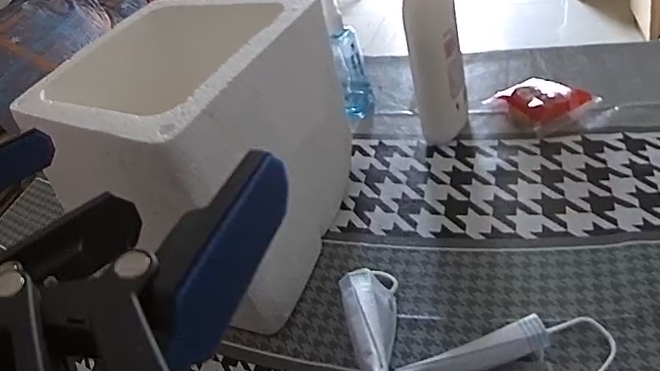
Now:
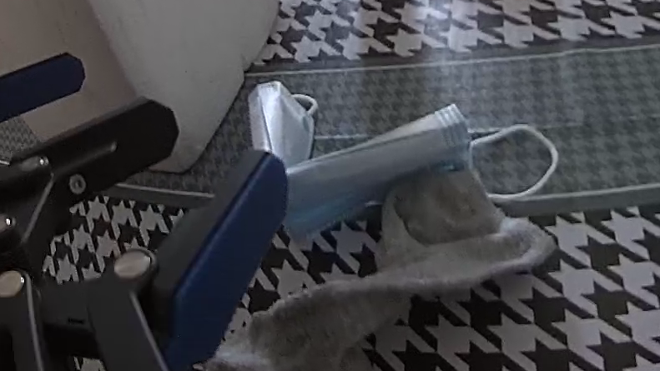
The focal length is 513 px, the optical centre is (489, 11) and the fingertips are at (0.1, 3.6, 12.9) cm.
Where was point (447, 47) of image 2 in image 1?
[515, 232]
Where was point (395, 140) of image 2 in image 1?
[486, 348]
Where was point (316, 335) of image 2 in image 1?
out of view
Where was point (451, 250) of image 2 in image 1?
out of view
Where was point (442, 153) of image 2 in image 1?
[525, 355]
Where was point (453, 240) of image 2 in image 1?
out of view
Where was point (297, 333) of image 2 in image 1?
out of view
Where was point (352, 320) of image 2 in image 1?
out of view
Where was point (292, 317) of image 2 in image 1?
out of view
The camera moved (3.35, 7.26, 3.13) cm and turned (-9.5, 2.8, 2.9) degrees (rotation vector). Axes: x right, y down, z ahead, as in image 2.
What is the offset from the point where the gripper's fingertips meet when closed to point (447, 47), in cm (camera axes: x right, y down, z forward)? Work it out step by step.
Match in image 1: (515, 232)
Lens distortion: too large to triangulate
Depth by eye ≈ 31.8 cm
Right of the camera = (x - centre x) · depth / focal length = (447 - 489) · 31.8 / 513 = -2.6 cm
Down from the camera = (y - centre y) · depth / focal length = (47 - 11) · 31.8 / 513 = 2.2 cm
From the fingertips = (right, down, depth) - fingertips = (-2.6, 2.2, 31.8) - (0.1, 3.6, 12.9) = (-2.7, -1.4, 18.9) cm
Between the fingers? no
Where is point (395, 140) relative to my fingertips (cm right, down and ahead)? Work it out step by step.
Match in image 1: (486, 348)
Lens distortion: too large to triangulate
Depth by eye ≈ 19.7 cm
Right of the camera ≈ -3.8 cm
Down from the camera ≈ 5.1 cm
From the fingertips = (right, down, depth) - fingertips = (-3.8, 5.1, 19.7) - (0.1, 3.6, 12.9) = (-3.9, 1.5, 6.8) cm
Between the fingers? no
